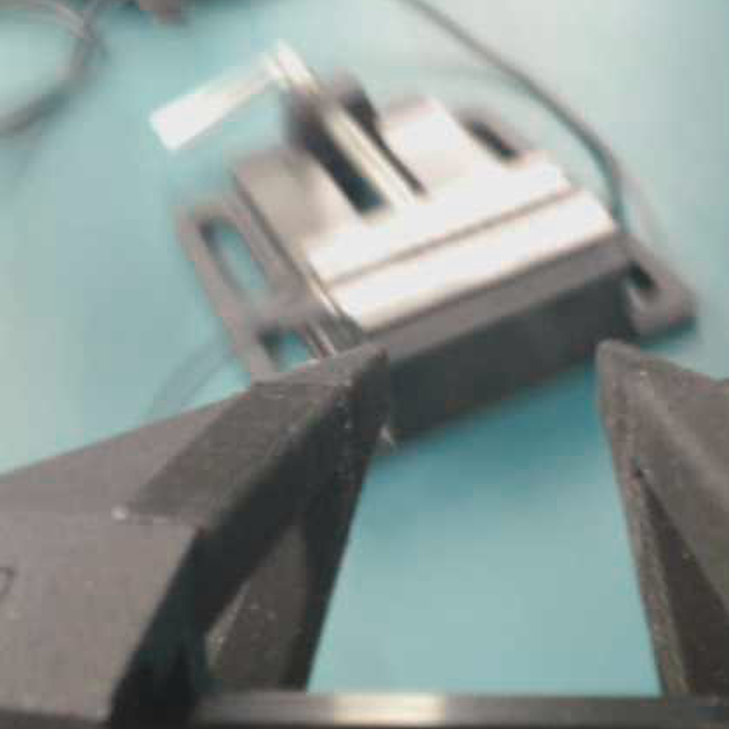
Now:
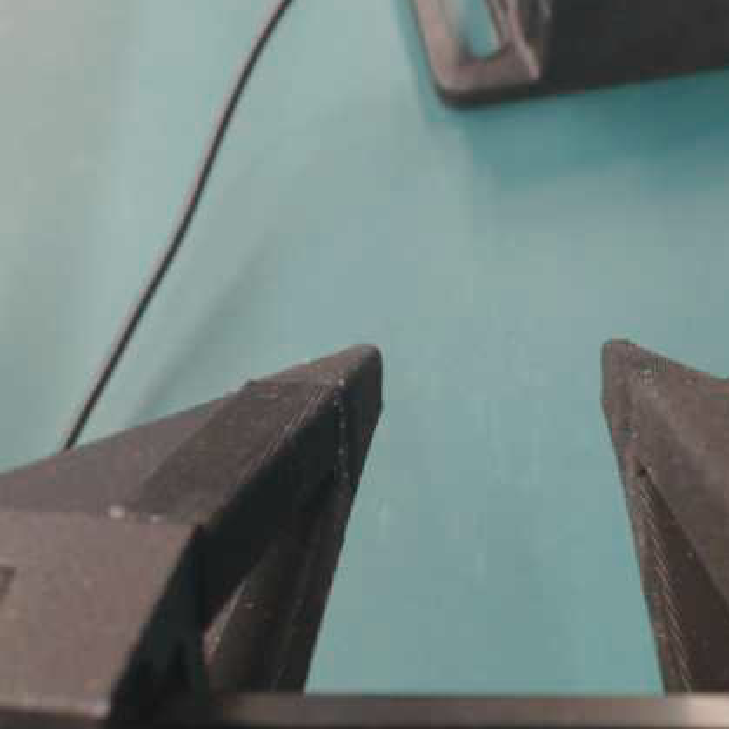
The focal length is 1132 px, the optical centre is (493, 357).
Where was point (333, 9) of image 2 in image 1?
hidden
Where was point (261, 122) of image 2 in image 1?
hidden
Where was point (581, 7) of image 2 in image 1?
[414, 379]
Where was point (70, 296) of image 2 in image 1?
out of view
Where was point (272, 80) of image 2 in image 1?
hidden
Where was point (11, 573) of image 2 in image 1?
on the gripper
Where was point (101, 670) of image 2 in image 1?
on the gripper
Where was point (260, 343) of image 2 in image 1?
out of view
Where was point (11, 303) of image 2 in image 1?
out of view
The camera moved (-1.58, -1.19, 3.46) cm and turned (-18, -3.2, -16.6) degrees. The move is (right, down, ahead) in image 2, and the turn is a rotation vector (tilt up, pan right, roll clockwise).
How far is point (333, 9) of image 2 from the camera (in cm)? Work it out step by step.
In image 1: hidden, so can't triangulate
Depth: about 39.4 cm
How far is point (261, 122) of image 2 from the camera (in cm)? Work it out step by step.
In image 1: hidden, so can't triangulate
Depth: about 36.8 cm
